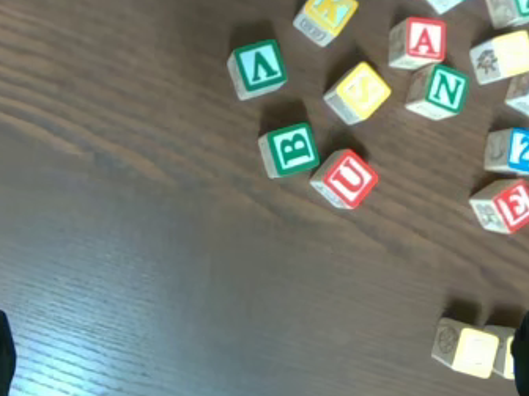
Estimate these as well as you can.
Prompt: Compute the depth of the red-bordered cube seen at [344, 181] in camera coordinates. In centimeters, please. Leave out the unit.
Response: 34.5

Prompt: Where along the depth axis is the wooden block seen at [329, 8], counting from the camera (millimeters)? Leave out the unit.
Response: 352

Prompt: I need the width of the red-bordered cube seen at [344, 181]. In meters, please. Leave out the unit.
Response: 0.036

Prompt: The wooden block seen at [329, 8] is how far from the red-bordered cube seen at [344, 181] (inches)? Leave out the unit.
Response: 4.7

